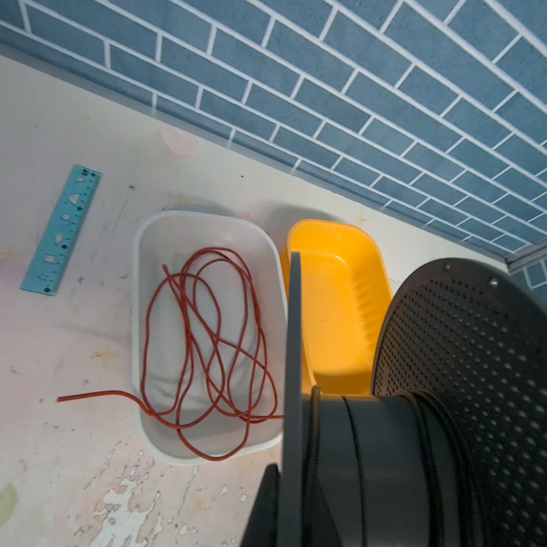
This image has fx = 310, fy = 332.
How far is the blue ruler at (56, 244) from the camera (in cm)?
36.1
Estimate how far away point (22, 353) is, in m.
0.296
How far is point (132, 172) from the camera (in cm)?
40.9
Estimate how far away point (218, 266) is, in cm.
41.2
